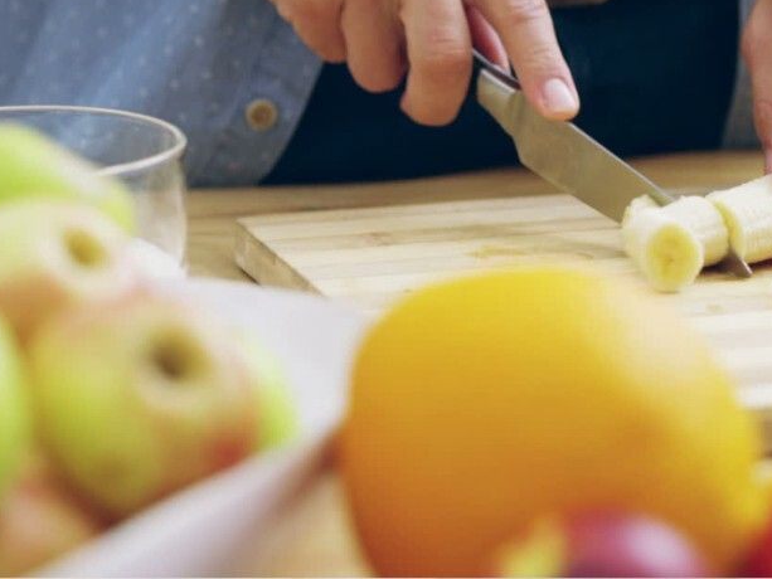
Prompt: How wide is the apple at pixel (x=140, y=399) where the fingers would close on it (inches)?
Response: 2.4 inches

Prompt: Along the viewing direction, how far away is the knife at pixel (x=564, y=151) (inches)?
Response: 44.0 inches

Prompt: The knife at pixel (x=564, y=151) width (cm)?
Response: 2.6 centimeters

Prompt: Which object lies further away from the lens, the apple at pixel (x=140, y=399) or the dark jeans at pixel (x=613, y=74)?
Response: the dark jeans

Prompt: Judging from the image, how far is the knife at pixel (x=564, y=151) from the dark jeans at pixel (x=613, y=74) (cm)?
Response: 16.5 centimeters

